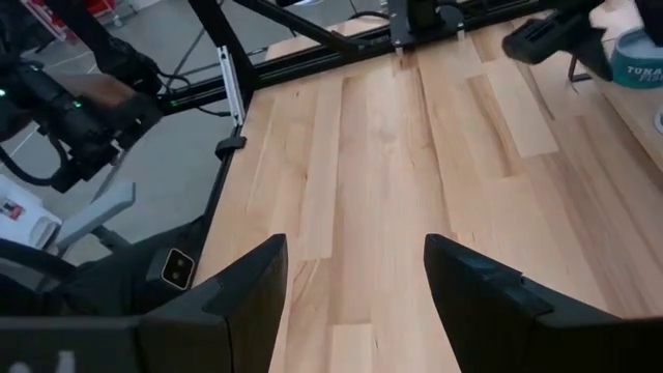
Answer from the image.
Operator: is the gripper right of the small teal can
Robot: no
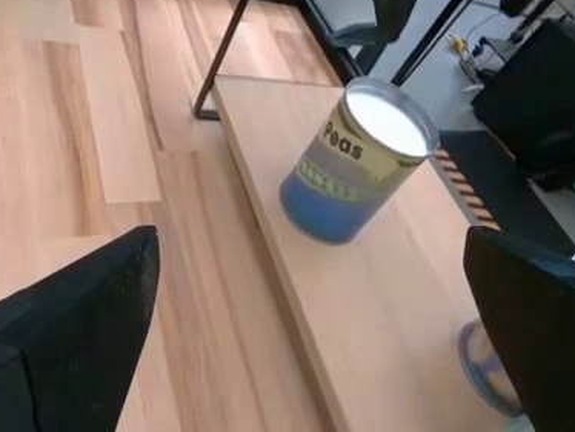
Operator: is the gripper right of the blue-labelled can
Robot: no
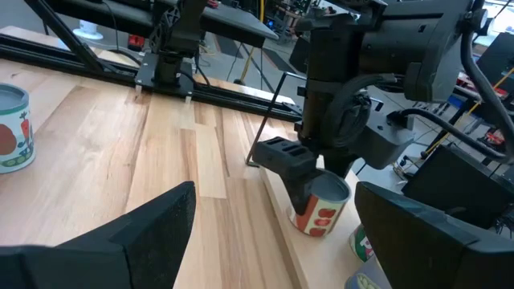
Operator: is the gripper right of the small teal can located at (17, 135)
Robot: yes
